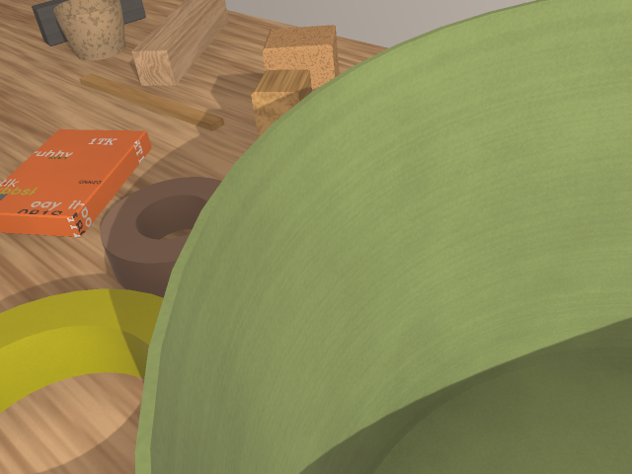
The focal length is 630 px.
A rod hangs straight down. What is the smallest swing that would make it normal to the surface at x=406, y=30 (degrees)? 90°
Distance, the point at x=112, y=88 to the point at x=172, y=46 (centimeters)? 5 cm
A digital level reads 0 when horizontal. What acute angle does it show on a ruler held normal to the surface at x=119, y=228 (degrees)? 90°
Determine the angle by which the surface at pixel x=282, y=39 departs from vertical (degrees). 90°
